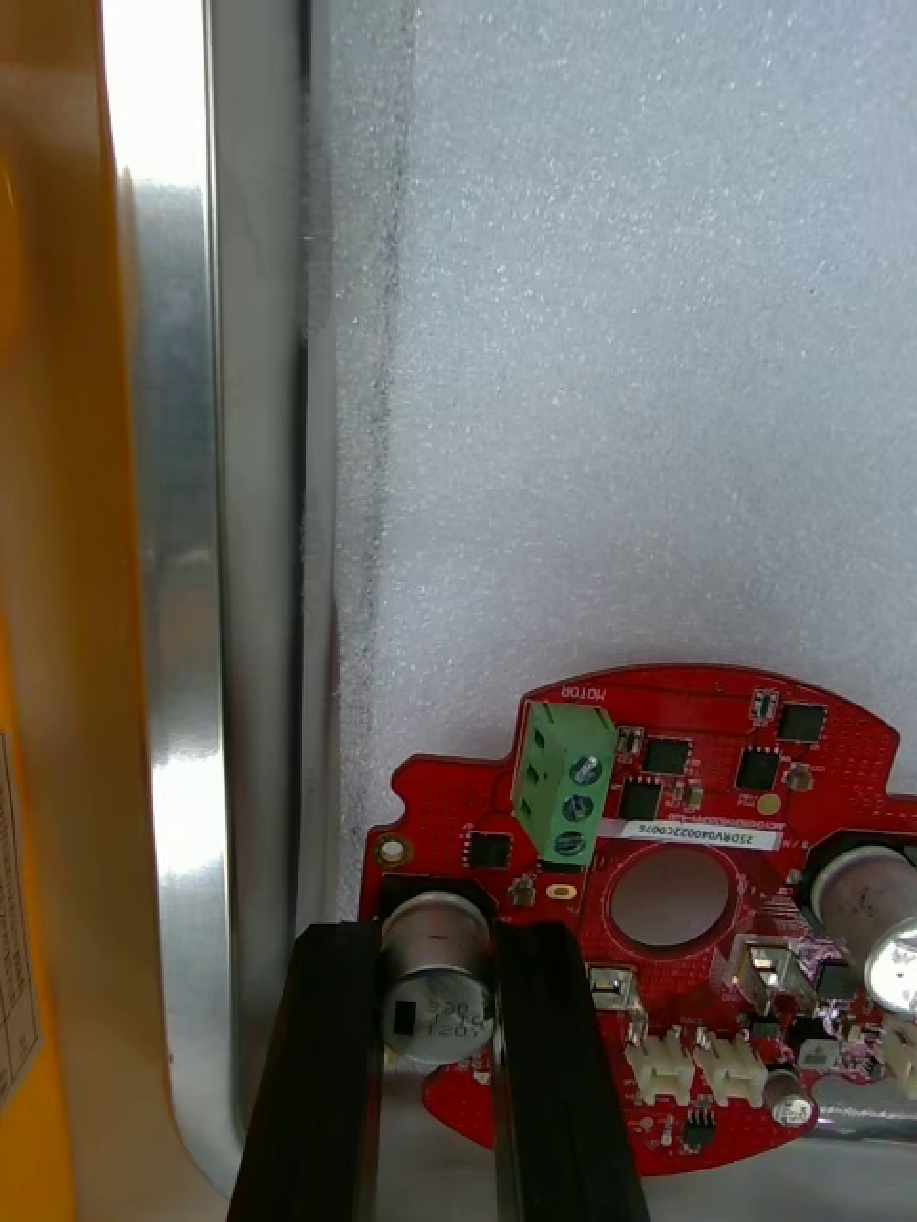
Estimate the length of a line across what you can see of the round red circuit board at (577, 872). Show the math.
Actual size ≈ 7.2 cm
Edge pixels: (406, 806), (821, 966)
Apparent size = sqrt((821 - 406)^2 + (966 - 806)^2) = 445 px
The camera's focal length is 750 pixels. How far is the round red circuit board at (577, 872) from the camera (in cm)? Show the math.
Depth = focal length * actual size / apparent size = 750 * 7.2 / 445 = 12.1 cm
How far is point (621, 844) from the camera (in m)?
0.114
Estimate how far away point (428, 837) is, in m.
0.113
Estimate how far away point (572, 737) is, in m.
0.102
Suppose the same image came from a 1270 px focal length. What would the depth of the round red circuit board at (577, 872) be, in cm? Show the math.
Depth = focal length * actual size / apparent size = 1270 * 7.2 / 445 = 20.5 cm
